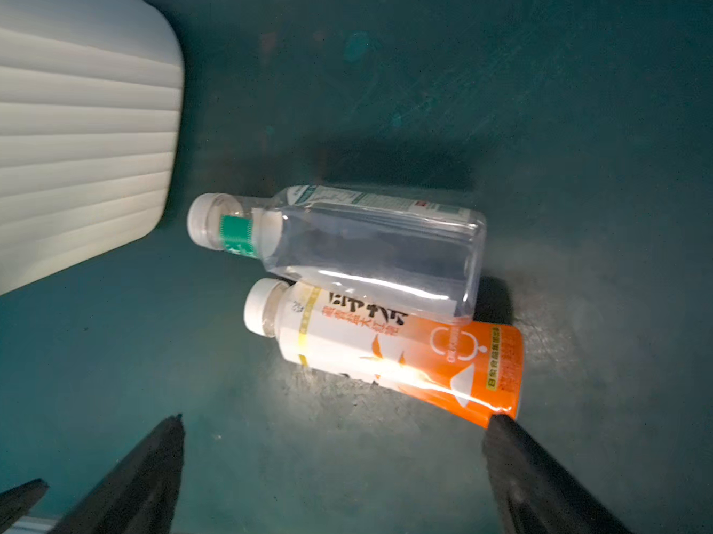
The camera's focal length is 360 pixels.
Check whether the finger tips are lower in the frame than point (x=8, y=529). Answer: no
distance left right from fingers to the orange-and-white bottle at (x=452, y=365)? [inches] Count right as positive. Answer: 3
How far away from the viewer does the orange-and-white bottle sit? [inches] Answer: 8
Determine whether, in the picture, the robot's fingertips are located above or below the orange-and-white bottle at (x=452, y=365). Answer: below
